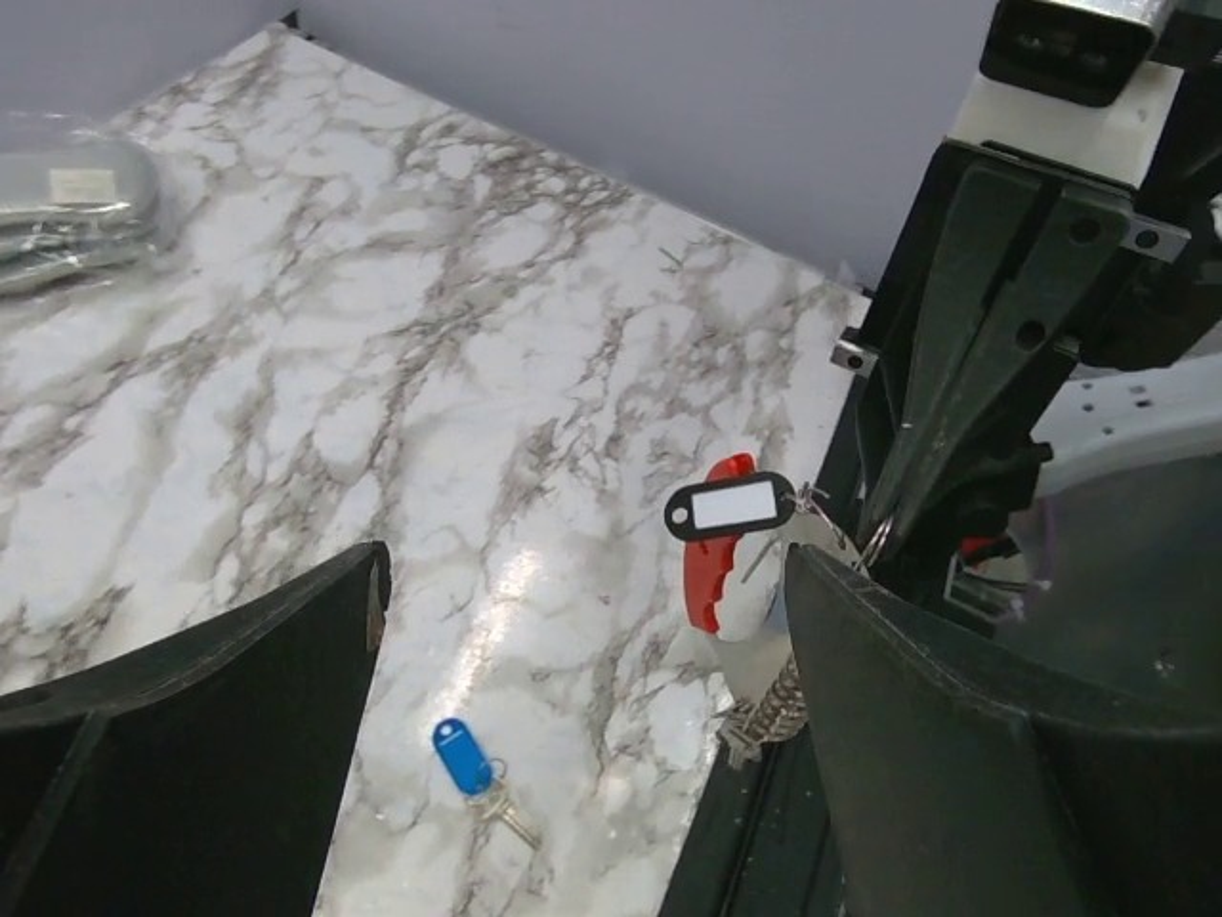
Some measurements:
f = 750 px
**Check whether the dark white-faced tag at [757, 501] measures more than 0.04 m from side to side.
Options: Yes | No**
No

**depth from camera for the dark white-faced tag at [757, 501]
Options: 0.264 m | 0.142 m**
0.264 m

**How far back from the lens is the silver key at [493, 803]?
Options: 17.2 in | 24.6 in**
17.2 in

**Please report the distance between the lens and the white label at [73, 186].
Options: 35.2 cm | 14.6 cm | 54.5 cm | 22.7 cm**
54.5 cm

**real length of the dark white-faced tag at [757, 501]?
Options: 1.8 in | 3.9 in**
1.8 in

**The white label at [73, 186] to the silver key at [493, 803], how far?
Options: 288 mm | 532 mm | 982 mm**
532 mm

